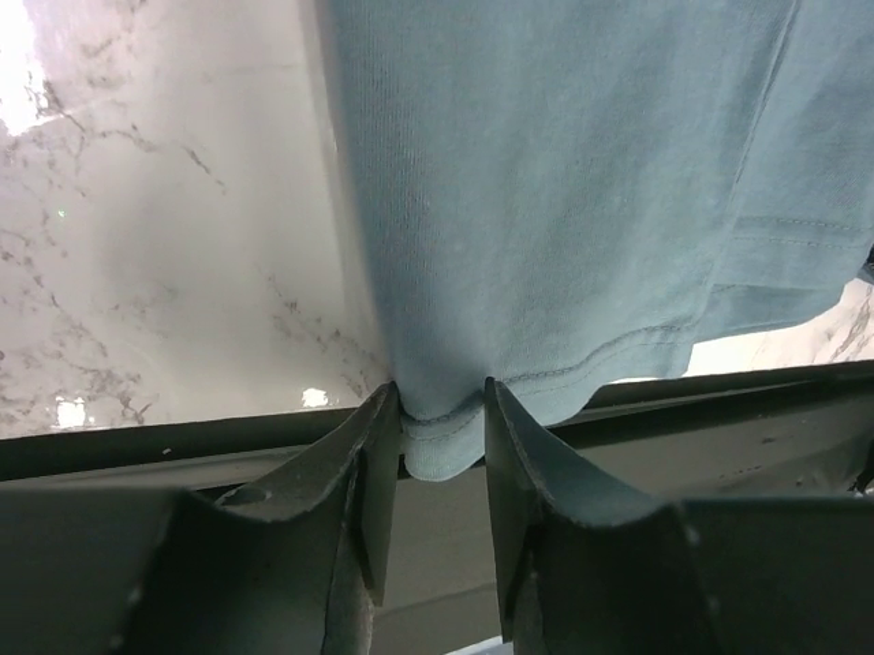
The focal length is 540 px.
**Question:** If the hand keeps moving straight where it points, how far until the fingertips are level with the cloth at (598, 184)?
A: 4 centimeters
B: 14 centimeters
C: 7 centimeters
**Answer:** A

**Question:** Work out how far left or right the cloth at (598, 184) is from the claw.
A: 4 centimeters right
B: 4 centimeters left
**Answer:** A

